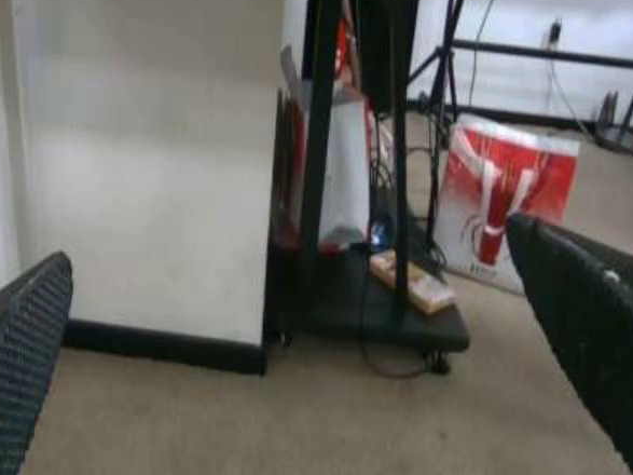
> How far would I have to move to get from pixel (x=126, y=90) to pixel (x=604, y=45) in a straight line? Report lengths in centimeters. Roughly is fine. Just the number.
283
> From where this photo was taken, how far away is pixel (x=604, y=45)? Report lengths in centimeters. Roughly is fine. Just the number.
295
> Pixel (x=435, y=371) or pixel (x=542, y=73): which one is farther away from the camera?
pixel (x=542, y=73)
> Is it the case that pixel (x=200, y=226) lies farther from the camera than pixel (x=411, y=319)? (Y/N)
N
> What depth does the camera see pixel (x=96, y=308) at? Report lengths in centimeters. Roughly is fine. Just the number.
95
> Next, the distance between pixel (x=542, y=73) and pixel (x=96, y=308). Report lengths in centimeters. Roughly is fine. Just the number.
262
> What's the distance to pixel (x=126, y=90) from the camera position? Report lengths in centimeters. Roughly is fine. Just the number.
83
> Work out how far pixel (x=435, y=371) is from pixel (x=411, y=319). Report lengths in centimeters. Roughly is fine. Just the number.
9
